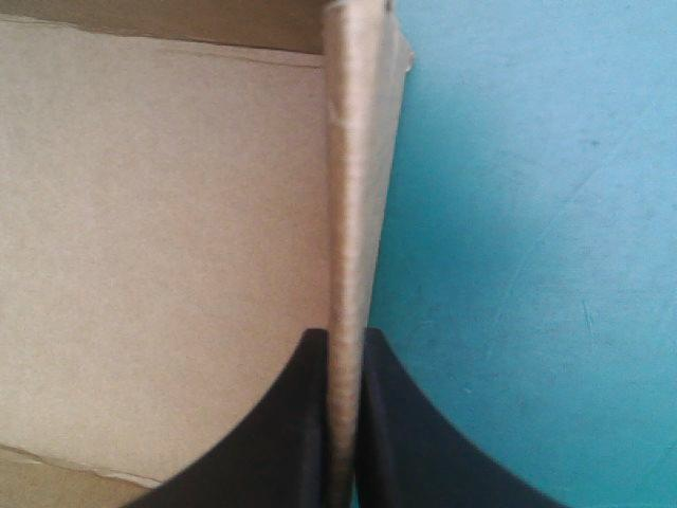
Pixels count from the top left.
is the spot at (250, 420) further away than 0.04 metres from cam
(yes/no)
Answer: Yes.
